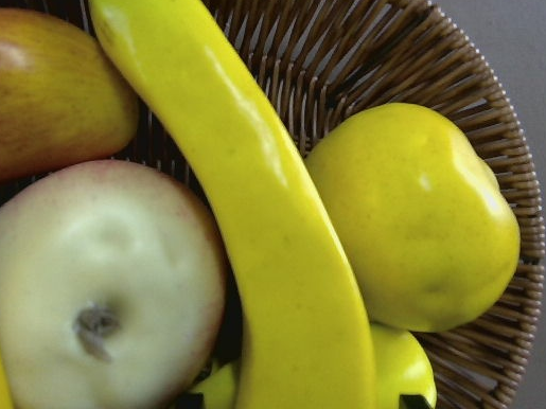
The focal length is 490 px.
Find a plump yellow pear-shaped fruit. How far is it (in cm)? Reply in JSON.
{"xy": [423, 220], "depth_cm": 14.1}
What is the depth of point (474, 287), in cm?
14.4
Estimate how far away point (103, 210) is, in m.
0.129
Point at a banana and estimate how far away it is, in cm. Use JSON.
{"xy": [309, 348], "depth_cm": 12.4}
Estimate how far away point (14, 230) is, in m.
0.126
